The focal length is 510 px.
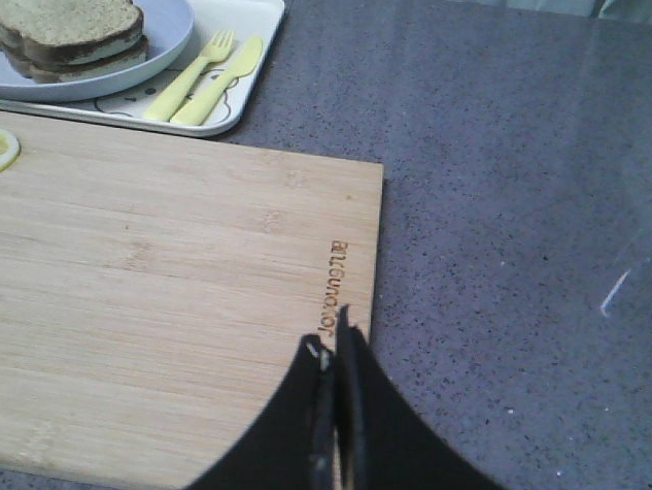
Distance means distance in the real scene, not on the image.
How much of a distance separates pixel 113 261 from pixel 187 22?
28.9 cm

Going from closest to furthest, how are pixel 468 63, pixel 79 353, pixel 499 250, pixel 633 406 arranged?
1. pixel 79 353
2. pixel 633 406
3. pixel 499 250
4. pixel 468 63

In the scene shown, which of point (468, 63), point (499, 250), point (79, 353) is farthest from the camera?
point (468, 63)

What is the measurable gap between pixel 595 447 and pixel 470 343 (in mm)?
79

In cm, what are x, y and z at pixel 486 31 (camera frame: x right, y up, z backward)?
(18.6, 24.6, -58.6)

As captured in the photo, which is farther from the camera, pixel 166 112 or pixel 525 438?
pixel 166 112

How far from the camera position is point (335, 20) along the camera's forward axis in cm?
57.8

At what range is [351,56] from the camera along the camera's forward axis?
0.525 metres

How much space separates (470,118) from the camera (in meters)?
0.463

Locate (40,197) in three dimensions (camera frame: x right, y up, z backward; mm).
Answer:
(-187, 31, -334)

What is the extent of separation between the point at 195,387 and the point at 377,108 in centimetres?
30.6

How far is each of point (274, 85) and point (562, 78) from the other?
0.297 m

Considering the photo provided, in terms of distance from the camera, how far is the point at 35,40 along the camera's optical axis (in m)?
0.391

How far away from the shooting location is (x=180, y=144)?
380 mm

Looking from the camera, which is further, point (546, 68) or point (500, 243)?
point (546, 68)

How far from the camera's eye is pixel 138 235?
31.8cm

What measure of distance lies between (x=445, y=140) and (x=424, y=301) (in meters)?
0.176

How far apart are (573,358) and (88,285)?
283mm

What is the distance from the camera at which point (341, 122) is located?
1.458 ft

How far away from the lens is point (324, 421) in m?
0.082

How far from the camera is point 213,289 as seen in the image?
0.294 metres

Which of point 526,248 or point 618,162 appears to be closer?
point 526,248

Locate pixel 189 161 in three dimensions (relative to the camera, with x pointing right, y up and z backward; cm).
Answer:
(-10.0, 6.1, -36.8)
